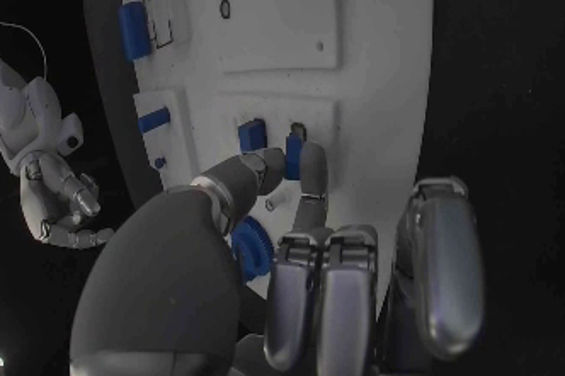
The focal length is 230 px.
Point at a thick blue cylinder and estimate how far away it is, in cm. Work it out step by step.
Position in the image: (133, 16)
Endpoints: (130, 2), (139, 56)
Size in the image = √((139 − 130)² + (56 − 2)²) = 55 px
Physical size ≈ 5.7 cm
Distance = focal length × physical size / size in the image = 230 × 5.7 / 55 = 23.8 cm
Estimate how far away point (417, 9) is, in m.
0.080
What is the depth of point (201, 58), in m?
0.203
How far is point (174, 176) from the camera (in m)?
0.321
